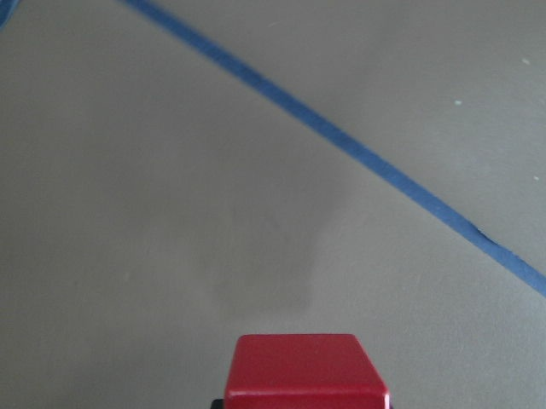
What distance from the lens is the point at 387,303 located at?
0.23 metres

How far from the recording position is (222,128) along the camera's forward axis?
22.7cm

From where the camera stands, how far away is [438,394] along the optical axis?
0.24 metres

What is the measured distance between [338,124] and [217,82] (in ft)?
0.24

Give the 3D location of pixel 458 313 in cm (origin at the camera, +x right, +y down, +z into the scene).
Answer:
(11.1, 6.5, 23.9)

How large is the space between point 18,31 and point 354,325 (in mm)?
253

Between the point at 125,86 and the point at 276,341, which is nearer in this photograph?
the point at 276,341

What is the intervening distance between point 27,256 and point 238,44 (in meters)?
0.17

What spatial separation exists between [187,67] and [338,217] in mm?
122

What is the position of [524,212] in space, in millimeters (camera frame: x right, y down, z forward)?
(153, 4, 242)

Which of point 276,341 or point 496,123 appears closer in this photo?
point 276,341

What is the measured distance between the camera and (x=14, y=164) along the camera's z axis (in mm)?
218

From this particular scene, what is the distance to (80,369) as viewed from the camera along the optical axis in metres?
0.22

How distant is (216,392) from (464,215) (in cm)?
17.9

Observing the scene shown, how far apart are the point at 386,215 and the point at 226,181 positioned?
3.79 inches

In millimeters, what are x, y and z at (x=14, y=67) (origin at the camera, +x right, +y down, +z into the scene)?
(-143, -77, 218)

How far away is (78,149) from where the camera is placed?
0.22 meters

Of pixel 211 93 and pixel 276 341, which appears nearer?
pixel 276 341

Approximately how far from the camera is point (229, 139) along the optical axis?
0.23 m

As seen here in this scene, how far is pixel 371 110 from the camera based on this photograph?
0.770ft

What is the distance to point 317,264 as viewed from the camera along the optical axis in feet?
0.76
